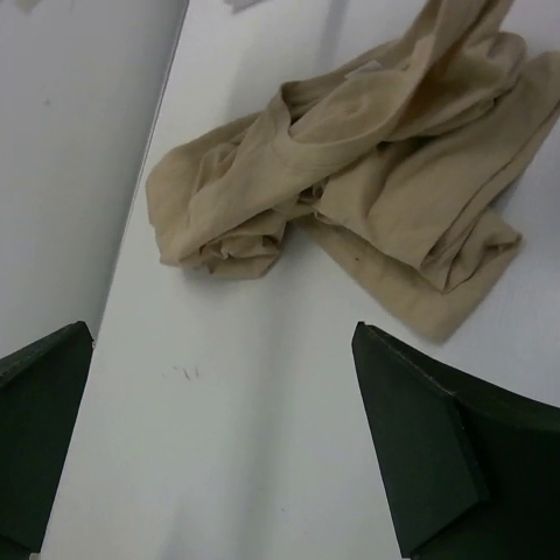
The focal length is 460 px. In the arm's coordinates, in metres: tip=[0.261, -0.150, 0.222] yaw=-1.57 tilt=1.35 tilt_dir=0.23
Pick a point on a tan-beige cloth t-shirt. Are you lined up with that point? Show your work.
Tan-beige cloth t-shirt: at (385, 154)
Going straight down, the gripper lands at: (473, 396)
Offset right in the picture ≈ -0.012 m
Offset up in the picture ≈ 0.169 m
Picture right, in the arm's axes = (cos(yaw), sin(yaw)) = (cos(-1.57), sin(-1.57)) = (0.001, -1.000)
Picture up, in the arm's axes = (-sin(yaw), cos(yaw)) = (1.000, 0.001)
Move = offset right * picture right + offset up * picture up = -0.012 * (0.001, -1.000) + 0.169 * (1.000, 0.001) = (0.169, 0.012) m
Goal = tip + move = (0.261, -0.150) + (0.169, 0.012) = (0.430, -0.138) m
Length of the move = sqrt(0.169^2 + 0.012^2) = 0.169 m
Lined up (within 0.02 m)? 0.169 >= 0.02, so no
